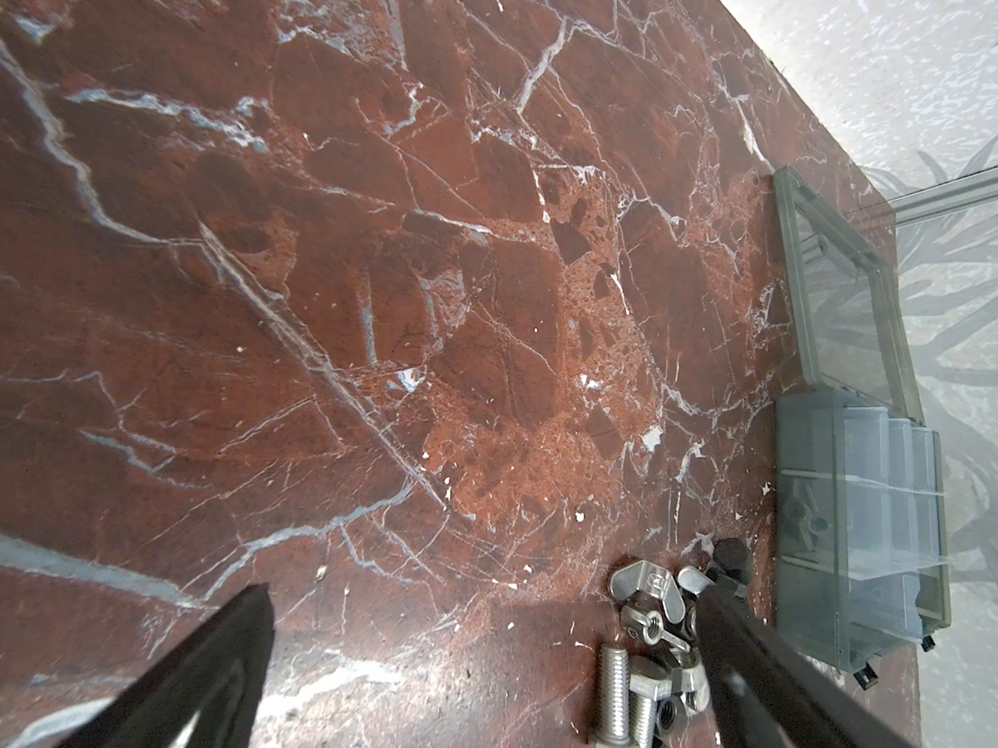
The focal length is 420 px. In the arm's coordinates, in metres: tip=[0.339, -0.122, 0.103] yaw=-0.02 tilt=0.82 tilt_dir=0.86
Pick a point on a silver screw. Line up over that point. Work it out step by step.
Silver screw: at (612, 658)
Where the gripper would land: (362, 532)
Error right in the picture ≈ 0.136 m
Error up in the picture ≈ -0.076 m
Picture right, in the arm's axes = (cos(yaw), sin(yaw)) = (cos(-0.02), sin(-0.02)) = (1.000, -0.020)
Picture up, in the arm's axes = (-sin(yaw), cos(yaw)) = (0.020, 1.000)
Move = error right * picture right + error up * picture up = 0.136 * (1.000, -0.020) + (-0.076) * (0.020, 1.000) = (0.134, -0.079) m
Goal = tip + move = (0.339, -0.122) + (0.134, -0.079) = (0.473, -0.201) m
Length of the move = sqrt(0.134^2 + (-0.079)^2) = 0.156 m
Lined up before the move (within 0.02 m)? 0.156 >= 0.02, so no
